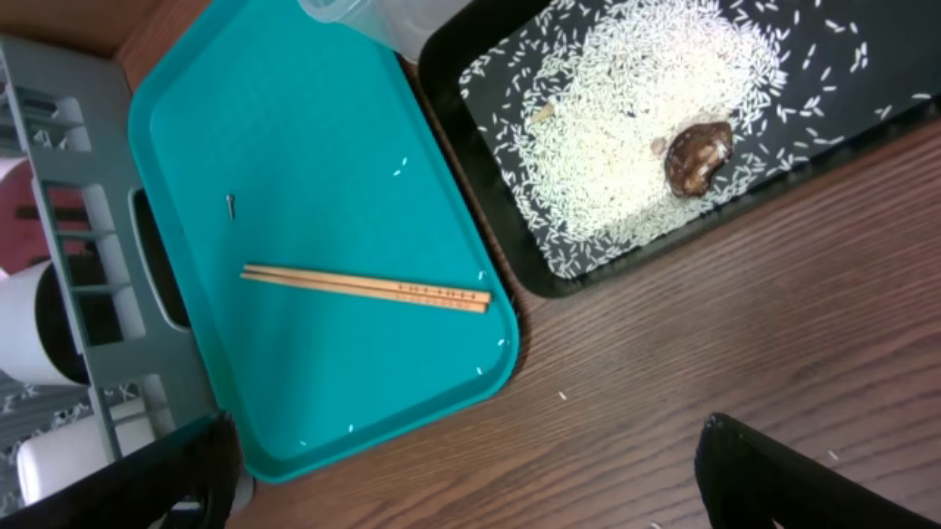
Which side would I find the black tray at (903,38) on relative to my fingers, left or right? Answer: Right
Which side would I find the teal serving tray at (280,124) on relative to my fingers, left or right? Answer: Left
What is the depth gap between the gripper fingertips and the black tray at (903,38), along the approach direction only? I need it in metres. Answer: About 0.187 metres
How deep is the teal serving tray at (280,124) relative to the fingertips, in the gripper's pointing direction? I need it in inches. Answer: About 14.0 inches
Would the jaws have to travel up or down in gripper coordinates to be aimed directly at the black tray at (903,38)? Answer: Up
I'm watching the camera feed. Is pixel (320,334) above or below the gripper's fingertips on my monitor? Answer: Above
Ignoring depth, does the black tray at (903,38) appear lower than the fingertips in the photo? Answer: No
